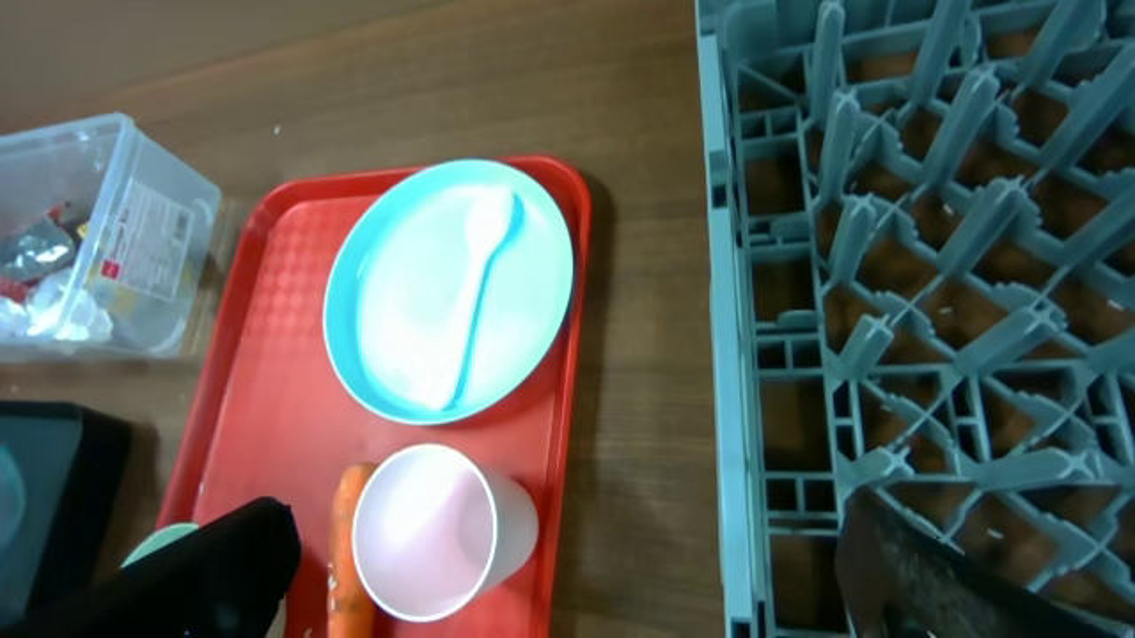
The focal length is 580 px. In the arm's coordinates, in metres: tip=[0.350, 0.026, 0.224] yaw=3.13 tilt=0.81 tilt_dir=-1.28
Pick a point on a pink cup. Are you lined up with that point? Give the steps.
Pink cup: at (447, 529)
Where the gripper would land, going straight down: (692, 524)
Offset right in the image: about -0.137 m
Offset up in the image: about -0.004 m
Image right, in the arm's axes = (cos(yaw), sin(yaw)) = (cos(3.13), sin(3.13)) = (-1.000, 0.012)
Image up, in the arm's axes = (-sin(yaw), cos(yaw)) = (-0.012, -1.000)
Move = offset right * image right + offset up * image up = -0.137 * (-1.000, 0.012) + (-0.004) * (-0.012, -1.000) = (0.137, 0.002) m
Goal = tip + move = (0.350, 0.026) + (0.137, 0.002) = (0.487, 0.028) m
Distance to move = sqrt(0.137^2 + 0.002^2) = 0.137 m
Lined up (within 0.02 m)? 0.137 >= 0.02, so no
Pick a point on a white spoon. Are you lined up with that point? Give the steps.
White spoon: at (490, 218)
Where the gripper would land, going straight down: (692, 524)
Offset right in the image: about -0.123 m
Offset up in the image: about 0.197 m
Image right, in the arm's axes = (cos(yaw), sin(yaw)) = (cos(3.13), sin(3.13)) = (-1.000, 0.012)
Image up, in the arm's axes = (-sin(yaw), cos(yaw)) = (-0.012, -1.000)
Move = offset right * image right + offset up * image up = -0.123 * (-1.000, 0.012) + 0.197 * (-0.012, -1.000) = (0.121, -0.198) m
Goal = tip + move = (0.350, 0.026) + (0.121, -0.198) = (0.471, -0.172) m
Distance to move = sqrt(0.121^2 + (-0.198)^2) = 0.232 m
Lined up (within 0.02 m)? 0.232 >= 0.02, so no
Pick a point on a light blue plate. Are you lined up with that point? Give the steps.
Light blue plate: at (403, 257)
Where the gripper would land, going straight down: (692, 524)
Offset right in the image: about -0.194 m
Offset up in the image: about 0.180 m
Image right, in the arm's axes = (cos(yaw), sin(yaw)) = (cos(3.13), sin(3.13)) = (-1.000, 0.012)
Image up, in the arm's axes = (-sin(yaw), cos(yaw)) = (-0.012, -1.000)
Move = offset right * image right + offset up * image up = -0.194 * (-1.000, 0.012) + 0.180 * (-0.012, -1.000) = (0.192, -0.182) m
Goal = tip + move = (0.350, 0.026) + (0.192, -0.182) = (0.542, -0.156) m
Distance to move = sqrt(0.192^2 + (-0.182)^2) = 0.265 m
Lined up (within 0.02 m)? 0.265 >= 0.02, so no
